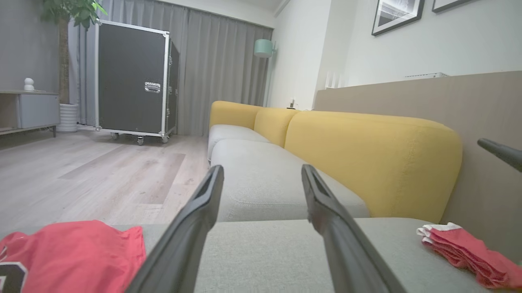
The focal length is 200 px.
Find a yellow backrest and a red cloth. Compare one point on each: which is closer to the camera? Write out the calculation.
Yellow backrest: at (390, 155), depth: about 74.5 cm
Red cloth: at (80, 256), depth: about 21.6 cm
Comparison: 21.6 < 74.5
Answer: red cloth
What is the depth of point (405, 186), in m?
0.71
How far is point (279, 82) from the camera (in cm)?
290.9
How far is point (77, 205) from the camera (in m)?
1.00
